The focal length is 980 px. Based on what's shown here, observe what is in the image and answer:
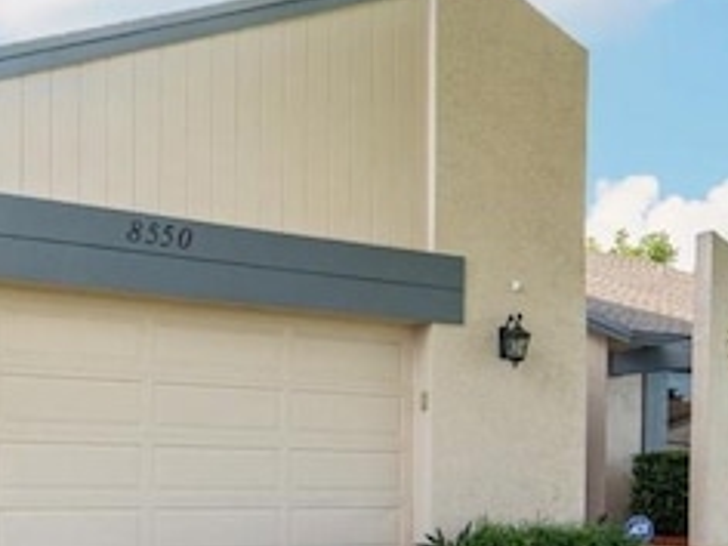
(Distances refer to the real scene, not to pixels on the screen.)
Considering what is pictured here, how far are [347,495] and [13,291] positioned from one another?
12.4ft

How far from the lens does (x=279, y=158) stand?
30.6 feet

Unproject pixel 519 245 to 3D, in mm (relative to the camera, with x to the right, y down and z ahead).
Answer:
(1582, -256, 10722)

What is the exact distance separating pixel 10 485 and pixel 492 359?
5.01 m

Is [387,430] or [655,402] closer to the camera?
[387,430]

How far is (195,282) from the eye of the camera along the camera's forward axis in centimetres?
856

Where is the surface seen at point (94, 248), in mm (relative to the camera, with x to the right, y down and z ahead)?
(-2287, -202, 8048)

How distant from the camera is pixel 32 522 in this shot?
25.6 feet

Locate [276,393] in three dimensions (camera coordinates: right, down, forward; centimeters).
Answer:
(-86, 115, 917)

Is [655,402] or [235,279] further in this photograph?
[655,402]

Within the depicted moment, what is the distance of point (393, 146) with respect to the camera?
10070mm

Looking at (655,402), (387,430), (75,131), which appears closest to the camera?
(75,131)

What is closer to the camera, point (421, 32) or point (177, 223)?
point (177, 223)

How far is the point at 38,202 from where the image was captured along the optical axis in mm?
7839

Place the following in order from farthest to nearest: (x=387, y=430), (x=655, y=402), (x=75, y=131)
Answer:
(x=655, y=402) → (x=387, y=430) → (x=75, y=131)

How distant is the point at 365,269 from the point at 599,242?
2896 centimetres

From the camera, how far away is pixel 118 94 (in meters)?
8.46

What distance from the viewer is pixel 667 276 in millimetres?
18310

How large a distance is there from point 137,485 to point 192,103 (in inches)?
136

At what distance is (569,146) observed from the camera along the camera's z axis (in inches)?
441

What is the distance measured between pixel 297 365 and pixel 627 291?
28.2ft

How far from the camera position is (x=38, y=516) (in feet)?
25.7

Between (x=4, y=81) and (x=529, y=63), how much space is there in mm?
5650
